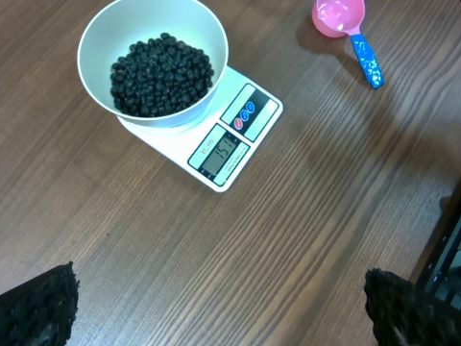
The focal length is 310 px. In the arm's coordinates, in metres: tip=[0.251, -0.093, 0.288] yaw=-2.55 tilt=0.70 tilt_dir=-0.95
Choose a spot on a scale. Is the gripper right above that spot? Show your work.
Scale: pixel (209, 145)
Spot straight below the gripper: (232, 260)
Gap right in the picture ≈ -0.030 m
Gap up in the picture ≈ 0.143 m
Picture right, in the arm's axes = (cos(yaw), sin(yaw)) = (cos(-2.55), sin(-2.55)) = (-0.830, -0.558)
Picture up, in the arm's axes = (-sin(yaw), cos(yaw)) = (0.558, -0.830)
Move = gap right × picture right + gap up × picture up = -0.030 × (-0.830, -0.558) + 0.143 × (0.558, -0.830) = (0.105, -0.102) m
Target = tip + move = (0.251, -0.093) + (0.105, -0.102) = (0.356, -0.195) m
Distance to move = √(0.105² + (-0.102)²) = 0.146 m
Lined up (within 0.02 m)? 0.146 ≥ 0.02, so no
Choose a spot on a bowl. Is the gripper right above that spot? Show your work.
Bowl: pixel (133, 20)
Spot straight below the gripper: (232, 260)
Gap right in the picture ≈ -0.127 m
Gap up in the picture ≈ 0.289 m
Picture right, in the arm's axes = (cos(yaw), sin(yaw)) = (cos(-2.55), sin(-2.55)) = (-0.830, -0.558)
Picture up, in the arm's axes = (-sin(yaw), cos(yaw)) = (0.558, -0.830)
Move = gap right × picture right + gap up × picture up = -0.127 × (-0.830, -0.558) + 0.289 × (0.558, -0.830) = (0.267, -0.169) m
Target = tip + move = (0.251, -0.093) + (0.267, -0.169) = (0.518, -0.262) m
Distance to move = √(0.267² + (-0.169)²) = 0.316 m
Lined up (within 0.02 m)? 0.316 ≥ 0.02, so no
